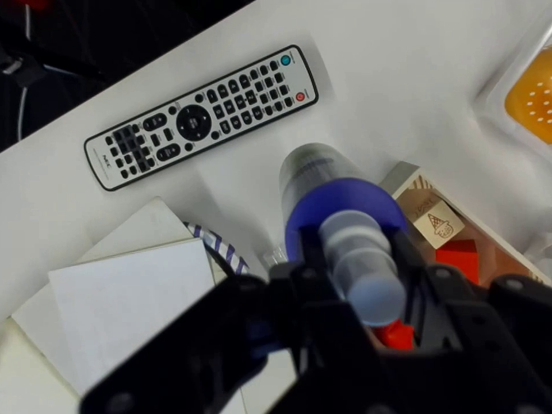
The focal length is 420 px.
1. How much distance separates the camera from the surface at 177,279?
35.7 centimetres.
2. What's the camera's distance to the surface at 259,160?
37.7 centimetres.
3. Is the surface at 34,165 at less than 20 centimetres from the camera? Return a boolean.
False
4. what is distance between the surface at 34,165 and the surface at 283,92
23.6 centimetres.
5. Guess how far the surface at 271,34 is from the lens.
36.1 centimetres.
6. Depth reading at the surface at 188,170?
37.9 centimetres.
